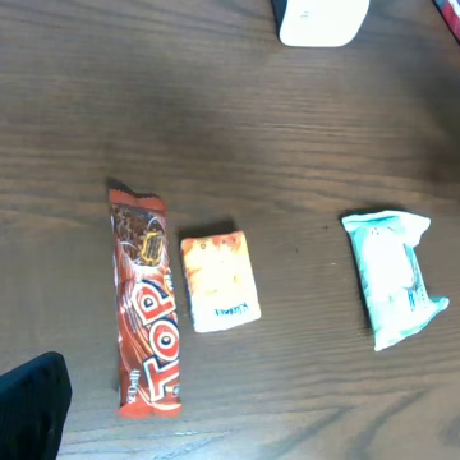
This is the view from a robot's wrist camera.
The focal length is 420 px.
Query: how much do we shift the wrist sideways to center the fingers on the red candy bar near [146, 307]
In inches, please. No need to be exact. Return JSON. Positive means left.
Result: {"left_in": 4}
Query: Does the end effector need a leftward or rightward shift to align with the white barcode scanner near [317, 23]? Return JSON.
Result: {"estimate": "right"}
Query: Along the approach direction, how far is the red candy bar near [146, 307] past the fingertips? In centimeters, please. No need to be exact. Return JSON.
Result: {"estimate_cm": 19}
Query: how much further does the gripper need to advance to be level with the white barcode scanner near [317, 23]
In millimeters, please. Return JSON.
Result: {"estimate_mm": 401}
